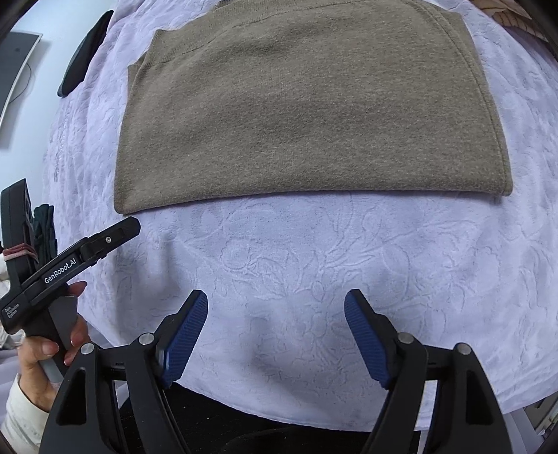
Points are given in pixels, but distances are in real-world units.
Measured point to point, pixel [183, 75] and pixel [301, 327] are 28.0 centimetres apart.
Of pixel [310, 381] and pixel [143, 214], the one nearer the lens is pixel [310, 381].
The camera's distance to pixel [301, 327] comes out to 17.4 centimetres.
Measured in 3D, the distance from pixel [279, 116] to pixel [143, 214] is 18.3 centimetres.
Pixel [183, 75] appears at a camera distance of 18.7 centimetres.
Pixel [279, 116] is more remote from the camera than pixel [175, 368] by 9.2 centimetres.
The distance from the camera to pixel [191, 110] is 18.5 centimetres.
